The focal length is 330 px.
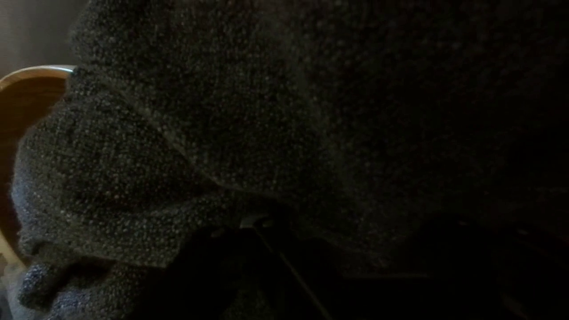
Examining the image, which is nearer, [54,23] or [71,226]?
[71,226]

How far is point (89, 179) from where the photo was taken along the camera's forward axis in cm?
16.7

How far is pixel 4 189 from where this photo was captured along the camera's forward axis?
1.188 feet

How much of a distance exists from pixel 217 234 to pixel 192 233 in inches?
1.55

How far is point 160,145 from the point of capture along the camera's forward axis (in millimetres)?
160

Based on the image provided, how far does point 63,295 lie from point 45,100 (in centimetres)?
21.3

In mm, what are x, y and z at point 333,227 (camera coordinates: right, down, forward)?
(20, 29, 142)

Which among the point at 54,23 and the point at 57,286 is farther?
the point at 54,23

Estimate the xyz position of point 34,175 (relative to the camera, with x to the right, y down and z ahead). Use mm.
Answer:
(-136, 7, 176)

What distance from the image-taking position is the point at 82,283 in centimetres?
19.8

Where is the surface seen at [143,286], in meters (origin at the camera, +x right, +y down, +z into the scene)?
(-0.076, 0.067, 0.174)

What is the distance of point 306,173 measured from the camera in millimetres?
139

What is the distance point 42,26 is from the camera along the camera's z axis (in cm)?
43.4

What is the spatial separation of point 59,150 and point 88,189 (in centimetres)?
2.7

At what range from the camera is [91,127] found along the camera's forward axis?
0.558ft

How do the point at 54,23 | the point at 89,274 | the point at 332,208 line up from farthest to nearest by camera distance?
the point at 54,23 > the point at 89,274 > the point at 332,208

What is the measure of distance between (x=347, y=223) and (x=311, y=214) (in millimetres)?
16

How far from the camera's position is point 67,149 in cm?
17.0

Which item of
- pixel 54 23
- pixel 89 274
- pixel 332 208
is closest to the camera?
pixel 332 208

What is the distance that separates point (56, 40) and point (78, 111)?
34.5cm

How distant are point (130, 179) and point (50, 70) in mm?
165

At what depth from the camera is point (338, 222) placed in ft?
0.463
